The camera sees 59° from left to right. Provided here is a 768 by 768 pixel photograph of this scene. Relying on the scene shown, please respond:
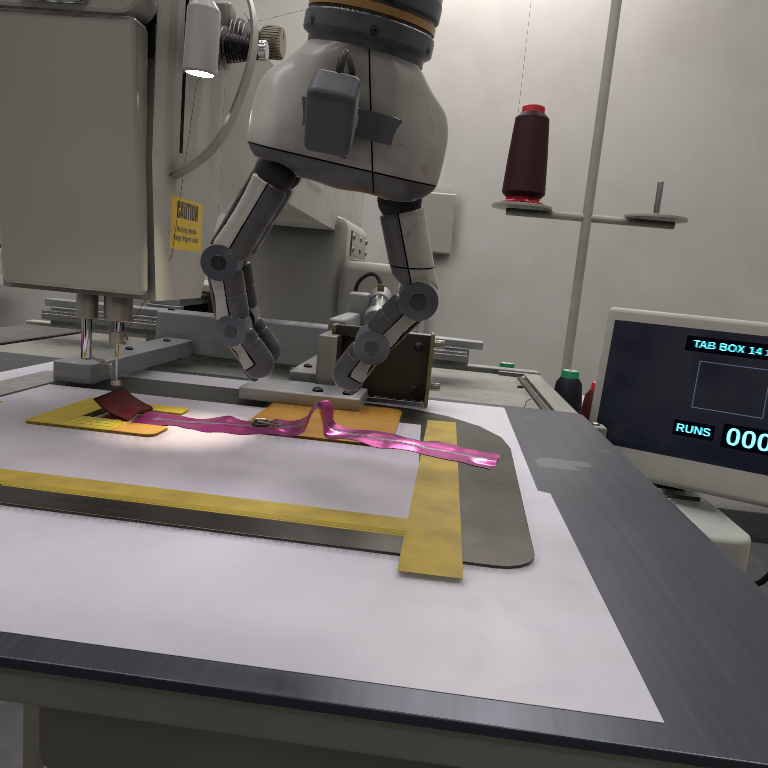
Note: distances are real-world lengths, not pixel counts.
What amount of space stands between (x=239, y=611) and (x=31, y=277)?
26.5cm

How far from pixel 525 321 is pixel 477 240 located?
36.3 cm

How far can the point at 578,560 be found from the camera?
0.851 feet

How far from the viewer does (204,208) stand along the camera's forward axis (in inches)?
17.29

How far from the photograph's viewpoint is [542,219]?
8.359ft

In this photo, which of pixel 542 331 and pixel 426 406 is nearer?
pixel 426 406

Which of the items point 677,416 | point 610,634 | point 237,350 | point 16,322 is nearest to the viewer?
point 610,634

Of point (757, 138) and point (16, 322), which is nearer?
point (757, 138)

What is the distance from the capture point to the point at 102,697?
6.61 inches

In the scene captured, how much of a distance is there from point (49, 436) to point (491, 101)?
8.101 feet

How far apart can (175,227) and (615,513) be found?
0.285 m

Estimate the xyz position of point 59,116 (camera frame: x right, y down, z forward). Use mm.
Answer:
(-167, -138, 347)

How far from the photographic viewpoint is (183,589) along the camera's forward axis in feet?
0.682

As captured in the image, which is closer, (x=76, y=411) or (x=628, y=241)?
(x=76, y=411)

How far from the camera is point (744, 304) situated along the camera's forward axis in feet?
8.303

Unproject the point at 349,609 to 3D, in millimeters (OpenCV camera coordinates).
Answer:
(-11, 69, 205)

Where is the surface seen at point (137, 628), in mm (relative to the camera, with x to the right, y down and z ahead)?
(-67, 67, 184)

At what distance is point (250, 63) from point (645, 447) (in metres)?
0.441

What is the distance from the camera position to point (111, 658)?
17.0cm

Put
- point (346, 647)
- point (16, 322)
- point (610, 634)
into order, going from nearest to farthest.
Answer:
1. point (346, 647)
2. point (610, 634)
3. point (16, 322)

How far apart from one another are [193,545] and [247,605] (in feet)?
0.157

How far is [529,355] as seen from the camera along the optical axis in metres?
2.629

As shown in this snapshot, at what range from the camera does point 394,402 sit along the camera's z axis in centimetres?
52.8
